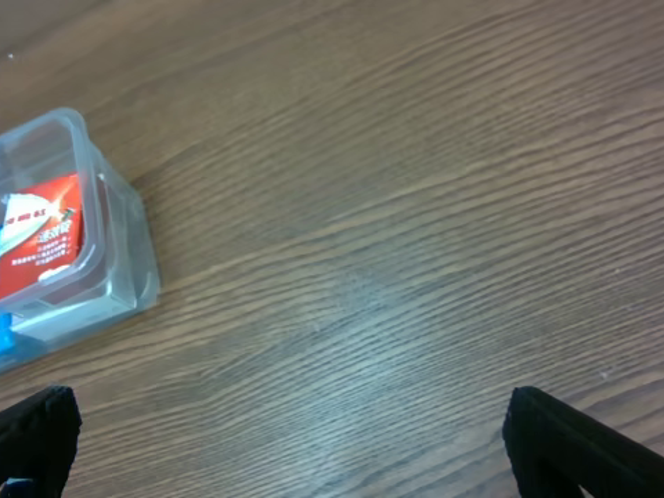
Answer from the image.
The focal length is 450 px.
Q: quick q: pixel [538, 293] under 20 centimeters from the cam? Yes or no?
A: no
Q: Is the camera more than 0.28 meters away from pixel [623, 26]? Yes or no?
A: yes
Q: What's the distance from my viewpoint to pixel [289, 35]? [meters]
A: ~0.416 meters
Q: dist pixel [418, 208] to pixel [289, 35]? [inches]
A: ~8.5 inches
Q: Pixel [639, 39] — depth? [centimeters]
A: ~35.0 centimeters
